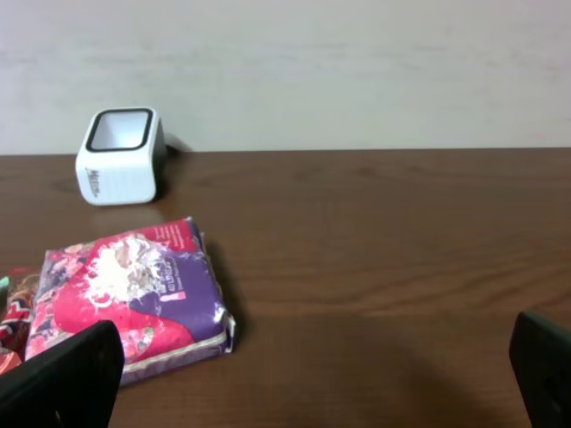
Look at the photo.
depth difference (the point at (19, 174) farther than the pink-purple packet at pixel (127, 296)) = 12 inches
